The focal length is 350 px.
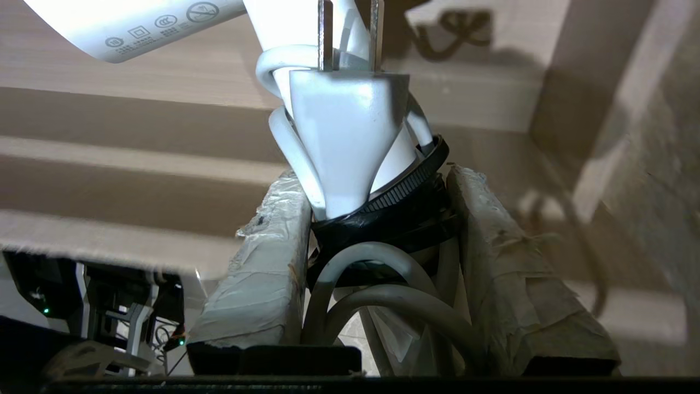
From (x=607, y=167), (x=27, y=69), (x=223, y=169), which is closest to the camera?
(x=607, y=167)

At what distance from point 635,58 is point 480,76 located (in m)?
0.141

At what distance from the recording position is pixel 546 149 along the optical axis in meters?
0.305

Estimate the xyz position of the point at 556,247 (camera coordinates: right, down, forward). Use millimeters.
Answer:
(135, 32, 232)

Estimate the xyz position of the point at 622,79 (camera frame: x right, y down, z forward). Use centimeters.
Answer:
(16.3, -7.2, 20.9)

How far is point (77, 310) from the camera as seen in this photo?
68.8cm

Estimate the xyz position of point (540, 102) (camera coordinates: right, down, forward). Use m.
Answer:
(0.176, -0.090, 0.327)

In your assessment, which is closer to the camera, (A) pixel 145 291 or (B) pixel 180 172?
(B) pixel 180 172

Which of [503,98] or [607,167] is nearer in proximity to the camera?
[607,167]

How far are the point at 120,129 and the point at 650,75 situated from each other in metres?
0.424

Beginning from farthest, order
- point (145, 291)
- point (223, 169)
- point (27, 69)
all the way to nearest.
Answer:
point (145, 291)
point (27, 69)
point (223, 169)

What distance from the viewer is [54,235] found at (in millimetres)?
242

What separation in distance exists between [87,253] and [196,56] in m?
0.226

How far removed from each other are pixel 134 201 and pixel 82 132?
0.135 m

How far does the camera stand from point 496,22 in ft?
1.007

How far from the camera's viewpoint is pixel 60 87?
1.340 feet

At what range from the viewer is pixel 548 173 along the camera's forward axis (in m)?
0.288

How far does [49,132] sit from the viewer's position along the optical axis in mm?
343

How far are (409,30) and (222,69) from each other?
0.636 ft

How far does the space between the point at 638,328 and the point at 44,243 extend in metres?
0.373

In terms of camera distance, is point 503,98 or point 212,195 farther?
point 503,98

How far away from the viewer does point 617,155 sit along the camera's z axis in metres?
0.235

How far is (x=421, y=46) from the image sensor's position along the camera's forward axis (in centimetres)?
32.6
